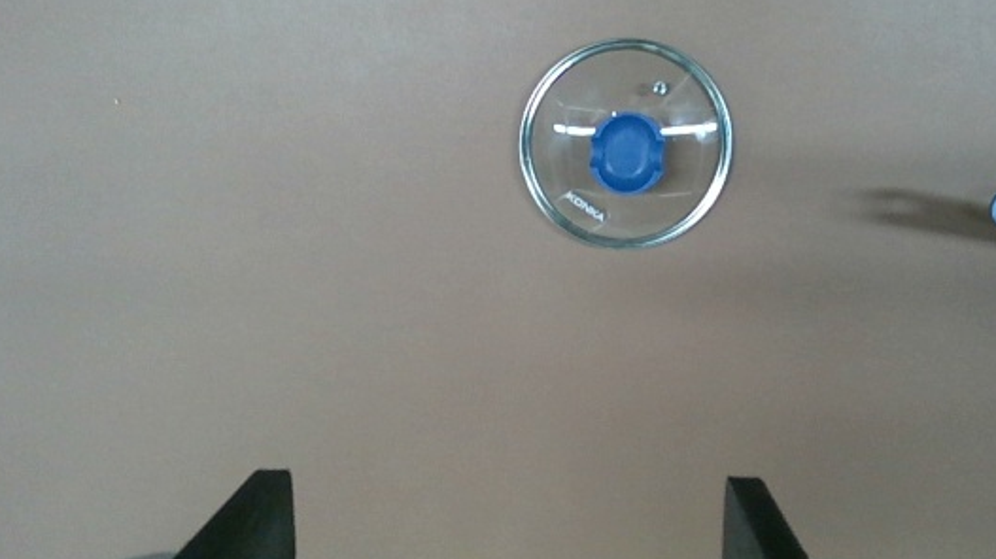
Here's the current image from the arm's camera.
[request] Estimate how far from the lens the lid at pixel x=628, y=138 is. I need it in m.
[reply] roughly 0.548 m
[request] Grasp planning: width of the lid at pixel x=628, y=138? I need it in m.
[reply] roughly 0.172 m
